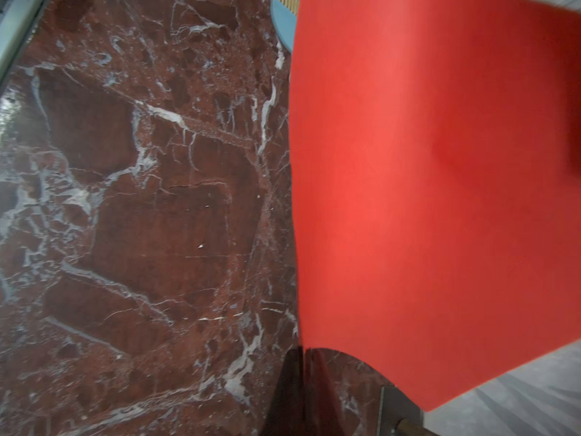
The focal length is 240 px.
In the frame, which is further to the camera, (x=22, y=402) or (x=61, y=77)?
(x=61, y=77)

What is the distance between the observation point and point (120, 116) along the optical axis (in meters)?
0.256

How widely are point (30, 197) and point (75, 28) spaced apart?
0.158m

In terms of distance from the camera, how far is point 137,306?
9.55 inches

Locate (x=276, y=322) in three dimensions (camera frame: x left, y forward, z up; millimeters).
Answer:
(18, 329, -131)

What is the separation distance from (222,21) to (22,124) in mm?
255

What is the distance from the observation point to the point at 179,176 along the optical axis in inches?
11.10

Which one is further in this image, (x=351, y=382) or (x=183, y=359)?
(x=351, y=382)

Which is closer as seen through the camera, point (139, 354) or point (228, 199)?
point (139, 354)

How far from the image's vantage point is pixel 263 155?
0.353 m

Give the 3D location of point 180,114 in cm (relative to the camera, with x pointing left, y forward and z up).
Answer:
(12.6, 29.2, 11.1)

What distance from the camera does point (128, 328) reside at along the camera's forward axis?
9.32 inches

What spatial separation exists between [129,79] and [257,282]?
0.830 ft

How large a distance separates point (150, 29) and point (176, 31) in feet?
0.095

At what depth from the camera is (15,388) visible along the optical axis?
0.630 feet

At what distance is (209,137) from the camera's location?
309 mm

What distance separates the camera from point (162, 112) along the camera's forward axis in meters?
0.280

